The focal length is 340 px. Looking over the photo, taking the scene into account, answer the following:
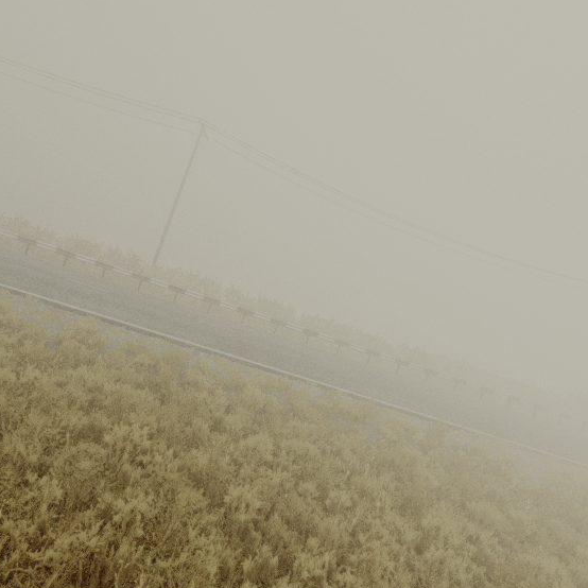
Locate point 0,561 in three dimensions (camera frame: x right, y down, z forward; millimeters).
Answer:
(-2819, 2580, 3159)

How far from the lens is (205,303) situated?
20533 millimetres

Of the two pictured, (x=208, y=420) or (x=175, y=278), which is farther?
(x=175, y=278)

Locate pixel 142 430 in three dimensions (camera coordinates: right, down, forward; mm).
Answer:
(-2320, 2100, 5111)

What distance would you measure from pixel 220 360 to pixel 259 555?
7.50m

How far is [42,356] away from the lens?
6.53m

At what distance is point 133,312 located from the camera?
42.0 ft

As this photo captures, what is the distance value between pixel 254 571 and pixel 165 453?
216cm

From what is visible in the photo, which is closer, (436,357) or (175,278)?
(175,278)

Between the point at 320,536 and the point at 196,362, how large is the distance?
19.8ft

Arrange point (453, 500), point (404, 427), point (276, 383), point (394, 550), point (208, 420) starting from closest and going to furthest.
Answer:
1. point (394, 550)
2. point (208, 420)
3. point (453, 500)
4. point (276, 383)
5. point (404, 427)

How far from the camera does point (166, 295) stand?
66.0 ft

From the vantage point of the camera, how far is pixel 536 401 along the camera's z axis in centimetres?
2970

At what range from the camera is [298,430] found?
25.3 feet

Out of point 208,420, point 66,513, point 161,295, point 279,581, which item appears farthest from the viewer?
point 161,295

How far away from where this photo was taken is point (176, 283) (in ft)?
76.6

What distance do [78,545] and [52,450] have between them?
1.92 metres

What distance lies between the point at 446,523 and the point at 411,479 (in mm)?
2069

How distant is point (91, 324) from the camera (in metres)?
9.50

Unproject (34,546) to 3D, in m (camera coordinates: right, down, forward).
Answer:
(-2.71, 2.64, 3.44)

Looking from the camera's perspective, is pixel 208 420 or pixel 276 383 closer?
pixel 208 420

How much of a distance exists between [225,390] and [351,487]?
420 centimetres
